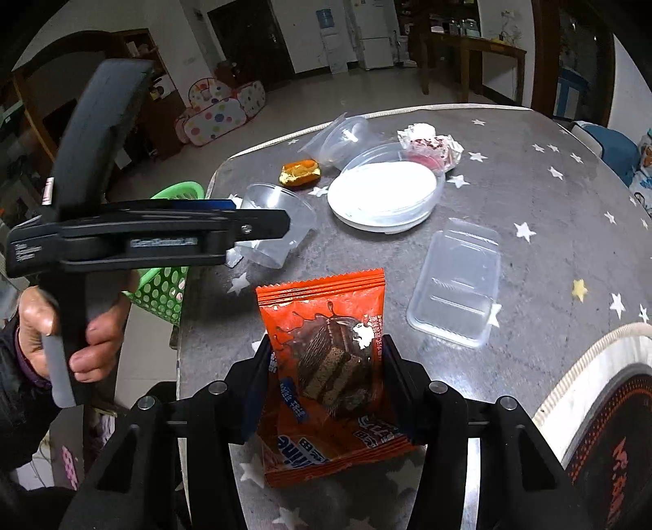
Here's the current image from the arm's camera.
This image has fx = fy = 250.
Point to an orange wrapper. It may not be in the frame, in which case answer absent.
(326, 326)

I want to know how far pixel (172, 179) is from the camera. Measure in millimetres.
2092 mm

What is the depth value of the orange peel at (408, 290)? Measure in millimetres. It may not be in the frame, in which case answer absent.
absent

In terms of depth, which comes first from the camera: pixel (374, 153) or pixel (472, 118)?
pixel (374, 153)

